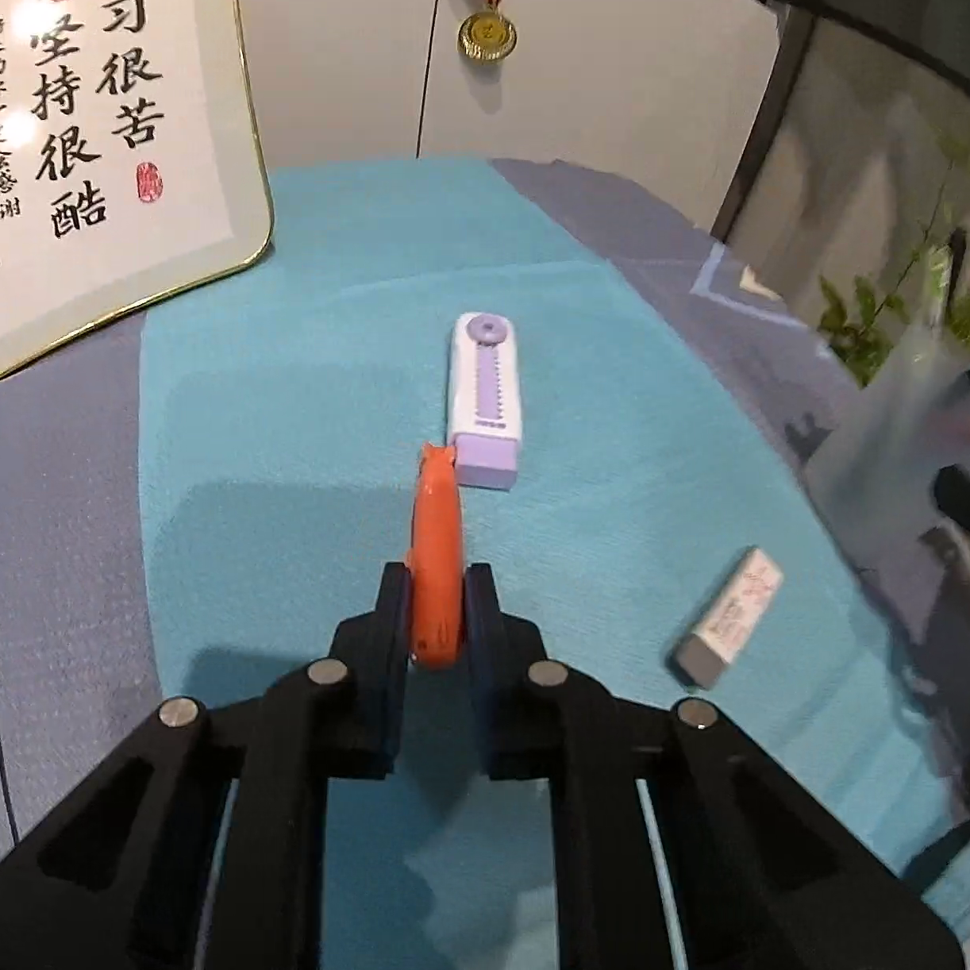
- If the teal cloth at (x=293, y=383) were shoved to the right across the picture, would it head toward the edge or the middle? Format: JSON
- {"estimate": "the middle"}
- Turned upside down by a half turn, would the image show the teal cloth at (x=293, y=383) in its right half? Format: JSON
- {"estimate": "yes"}
